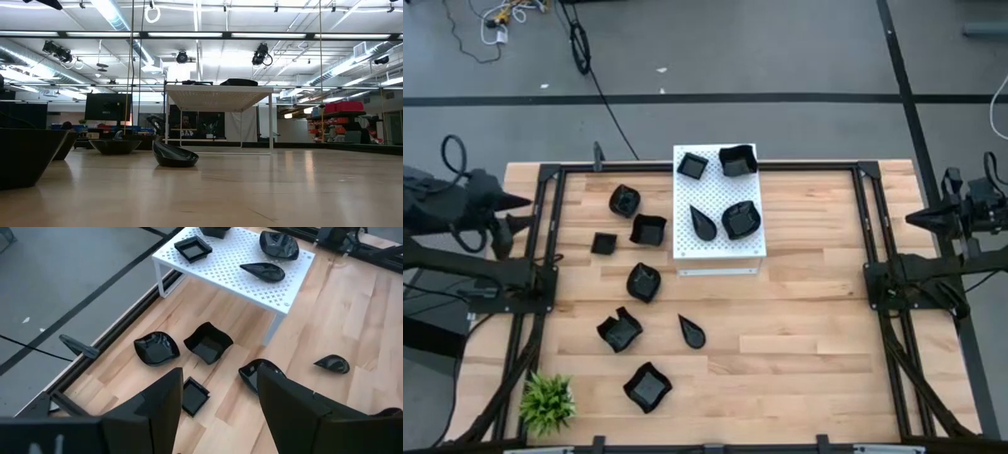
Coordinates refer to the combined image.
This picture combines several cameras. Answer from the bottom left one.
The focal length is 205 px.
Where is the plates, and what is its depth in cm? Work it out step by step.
Location: (206, 343)
Edges: (195, 330), (221, 354)
Size in the image = sqrt((221 - 195)^2 + (354 - 330)^2) = 35 px
True size: about 8.3 cm
Distance = focal length * true size / size in the image = 205 * 8.3 / 35 = 48.6 cm
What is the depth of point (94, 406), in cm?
40.8
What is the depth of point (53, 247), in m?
1.92
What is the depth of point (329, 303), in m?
0.58
